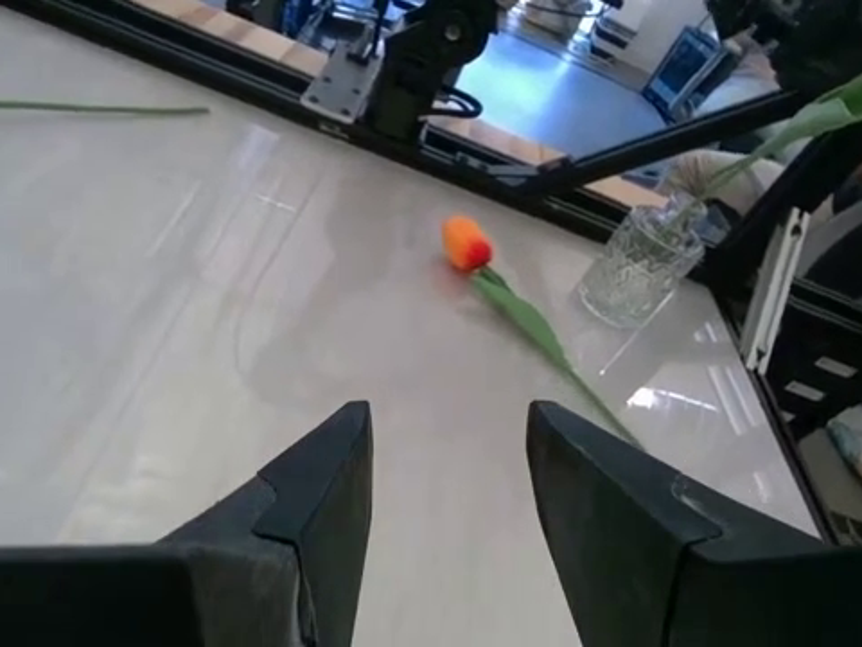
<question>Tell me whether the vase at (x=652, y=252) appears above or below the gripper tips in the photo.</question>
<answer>above</answer>
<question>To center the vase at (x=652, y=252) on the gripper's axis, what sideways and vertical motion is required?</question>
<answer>182 mm right, 40 mm down</answer>
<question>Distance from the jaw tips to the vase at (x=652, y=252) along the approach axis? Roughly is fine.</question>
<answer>337 mm</answer>
